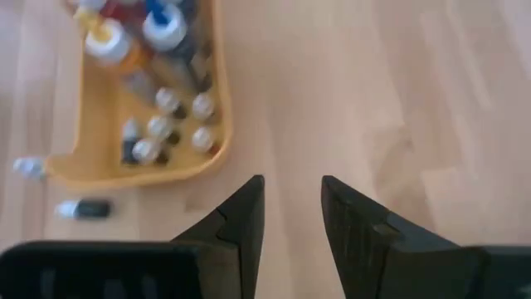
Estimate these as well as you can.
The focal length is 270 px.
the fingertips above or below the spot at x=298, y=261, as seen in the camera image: above
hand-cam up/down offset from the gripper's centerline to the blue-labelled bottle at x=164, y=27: up 71 millimetres
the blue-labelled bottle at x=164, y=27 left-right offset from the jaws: left 87 millimetres
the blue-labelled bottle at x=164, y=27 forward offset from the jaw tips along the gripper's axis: 127 millimetres
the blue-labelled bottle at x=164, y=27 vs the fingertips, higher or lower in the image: higher
